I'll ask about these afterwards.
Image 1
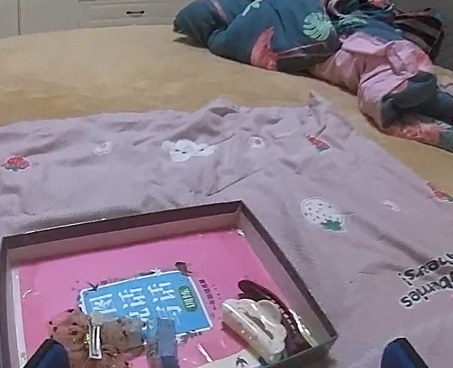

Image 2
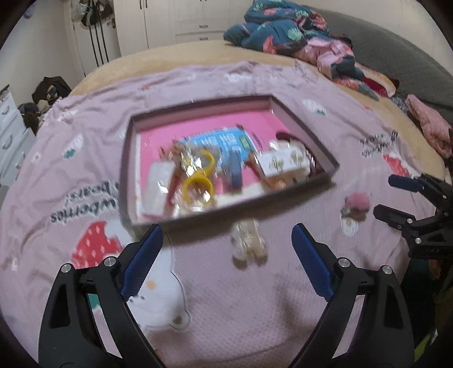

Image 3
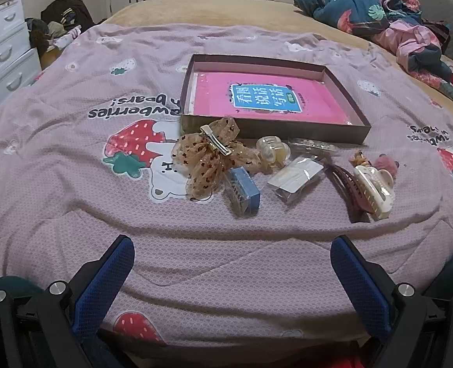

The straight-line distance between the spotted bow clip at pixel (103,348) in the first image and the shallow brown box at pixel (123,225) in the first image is 0.169 meters.
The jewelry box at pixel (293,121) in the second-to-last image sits 0.308 meters from the camera.
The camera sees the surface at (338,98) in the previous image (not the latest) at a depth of 0.440 meters.
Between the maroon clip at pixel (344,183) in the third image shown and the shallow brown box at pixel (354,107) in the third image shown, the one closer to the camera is the maroon clip.
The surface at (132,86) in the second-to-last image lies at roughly 0.433 meters from the camera.
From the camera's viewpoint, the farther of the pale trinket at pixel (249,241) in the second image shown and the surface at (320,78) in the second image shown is the surface at (320,78) in the second image shown.
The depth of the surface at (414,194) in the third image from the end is 0.642 meters.
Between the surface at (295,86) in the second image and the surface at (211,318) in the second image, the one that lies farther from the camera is the surface at (295,86) in the second image.
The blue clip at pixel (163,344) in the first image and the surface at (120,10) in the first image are 2.594 meters apart.
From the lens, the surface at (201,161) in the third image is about 0.269 meters away.
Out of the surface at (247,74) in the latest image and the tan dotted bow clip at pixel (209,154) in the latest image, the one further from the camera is the surface at (247,74) in the latest image.
